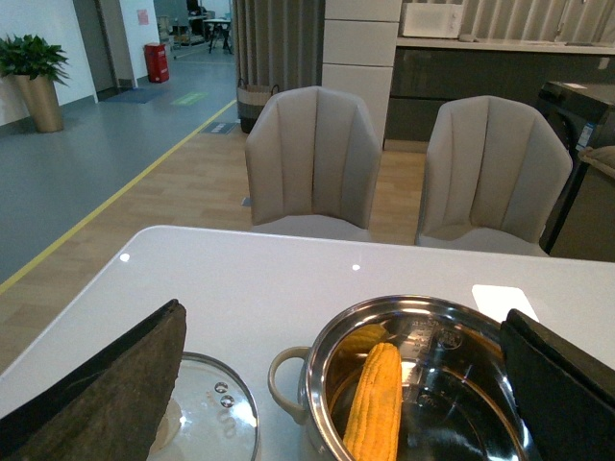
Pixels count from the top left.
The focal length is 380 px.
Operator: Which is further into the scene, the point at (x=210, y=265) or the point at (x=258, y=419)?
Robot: The point at (x=210, y=265).
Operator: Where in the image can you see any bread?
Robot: Bread not found.
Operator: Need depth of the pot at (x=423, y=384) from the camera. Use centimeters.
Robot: About 43.9cm.
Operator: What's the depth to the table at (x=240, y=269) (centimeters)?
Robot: About 72.4cm.
